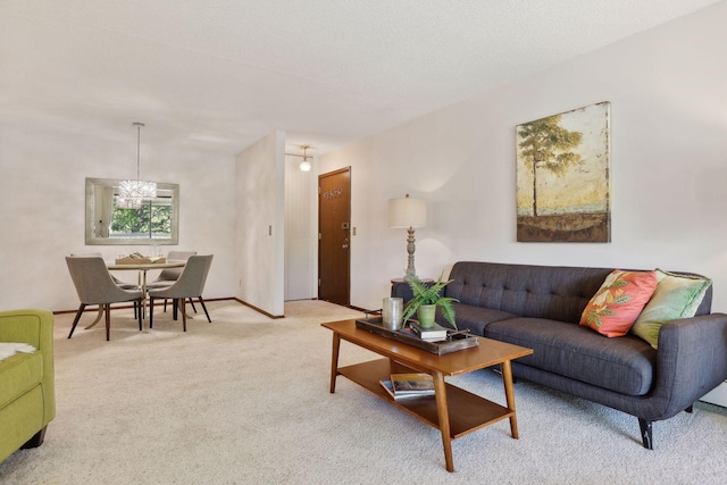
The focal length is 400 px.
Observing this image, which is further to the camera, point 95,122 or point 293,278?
point 293,278

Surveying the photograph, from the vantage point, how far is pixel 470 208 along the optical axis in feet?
12.2

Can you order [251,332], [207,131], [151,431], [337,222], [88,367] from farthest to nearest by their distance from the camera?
[337,222]
[207,131]
[251,332]
[88,367]
[151,431]

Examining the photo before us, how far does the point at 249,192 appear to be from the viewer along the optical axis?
571 cm

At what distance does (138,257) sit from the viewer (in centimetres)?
446

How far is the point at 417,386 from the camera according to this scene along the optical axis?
82.0 inches

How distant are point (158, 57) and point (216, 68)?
1.32 feet

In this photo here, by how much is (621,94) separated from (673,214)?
872 mm

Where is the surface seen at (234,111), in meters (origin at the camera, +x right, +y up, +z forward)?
(-1.35, 1.37, 4.15)

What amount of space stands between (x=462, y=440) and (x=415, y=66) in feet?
8.53

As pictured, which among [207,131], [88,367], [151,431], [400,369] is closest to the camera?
[151,431]

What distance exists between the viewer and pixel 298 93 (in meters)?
3.63

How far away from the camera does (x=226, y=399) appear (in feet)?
7.84

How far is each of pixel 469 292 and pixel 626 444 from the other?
1.60 metres

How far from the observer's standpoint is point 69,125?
461cm

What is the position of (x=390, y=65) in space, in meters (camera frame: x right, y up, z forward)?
(0.21, 1.37, 3.06)

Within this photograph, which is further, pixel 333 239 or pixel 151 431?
pixel 333 239

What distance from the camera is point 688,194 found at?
7.84 feet

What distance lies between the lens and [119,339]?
3.79 m

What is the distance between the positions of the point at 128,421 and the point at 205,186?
14.8ft

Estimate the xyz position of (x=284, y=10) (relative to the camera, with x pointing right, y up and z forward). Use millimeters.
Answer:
(-463, 1358, 2322)

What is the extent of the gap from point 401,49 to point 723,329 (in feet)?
8.20

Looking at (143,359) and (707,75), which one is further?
(143,359)
